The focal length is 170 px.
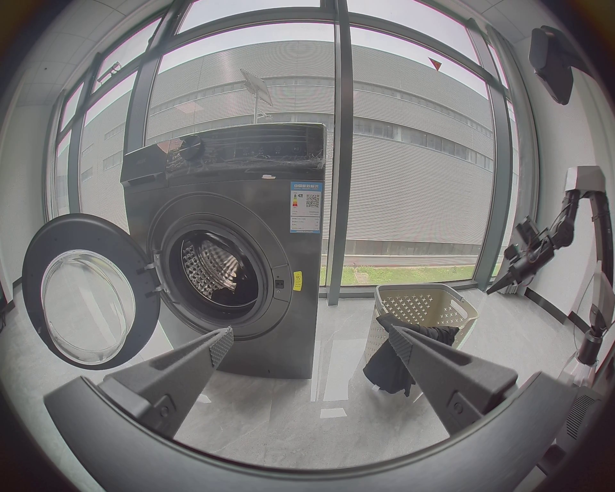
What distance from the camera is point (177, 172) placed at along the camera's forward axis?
306 mm

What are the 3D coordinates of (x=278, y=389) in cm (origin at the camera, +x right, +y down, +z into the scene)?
(-11.2, 55.5, 51.2)

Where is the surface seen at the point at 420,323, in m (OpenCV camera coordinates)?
(0.548, 0.379, 0.670)

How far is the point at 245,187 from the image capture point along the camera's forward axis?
0.330 m

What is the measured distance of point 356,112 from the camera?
31.47 inches

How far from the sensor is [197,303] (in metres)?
0.470

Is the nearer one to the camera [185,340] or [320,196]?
[320,196]

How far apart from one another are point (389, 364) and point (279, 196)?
572 millimetres

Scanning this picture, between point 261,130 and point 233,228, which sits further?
point 233,228

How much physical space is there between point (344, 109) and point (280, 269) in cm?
85.1

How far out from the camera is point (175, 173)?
30.6 cm

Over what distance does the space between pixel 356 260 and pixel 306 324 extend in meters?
0.753

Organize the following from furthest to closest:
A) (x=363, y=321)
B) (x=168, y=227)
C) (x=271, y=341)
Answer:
1. (x=363, y=321)
2. (x=271, y=341)
3. (x=168, y=227)

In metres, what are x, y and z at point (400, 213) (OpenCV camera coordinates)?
(0.615, -0.218, 1.005)

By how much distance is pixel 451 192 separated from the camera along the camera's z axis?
0.958 metres

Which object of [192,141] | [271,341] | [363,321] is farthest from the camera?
[363,321]

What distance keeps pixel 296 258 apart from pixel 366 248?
0.819 m

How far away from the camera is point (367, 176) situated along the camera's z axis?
928 millimetres

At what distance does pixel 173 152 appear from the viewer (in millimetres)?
294

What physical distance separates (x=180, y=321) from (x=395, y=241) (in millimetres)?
1249

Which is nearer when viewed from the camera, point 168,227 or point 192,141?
point 192,141

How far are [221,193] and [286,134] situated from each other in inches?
7.41

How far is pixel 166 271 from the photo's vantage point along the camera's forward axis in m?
0.402
